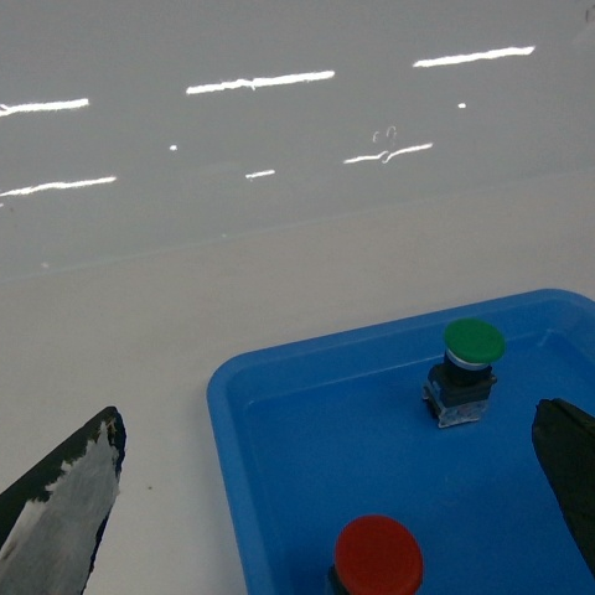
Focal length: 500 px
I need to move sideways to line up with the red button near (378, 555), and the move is 29 millimeters to the right.
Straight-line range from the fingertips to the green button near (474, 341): 235 millimeters.
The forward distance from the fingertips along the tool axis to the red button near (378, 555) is 54 millimeters.
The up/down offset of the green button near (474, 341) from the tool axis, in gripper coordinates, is 106 millimeters down.
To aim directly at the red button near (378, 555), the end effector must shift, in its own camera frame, down.
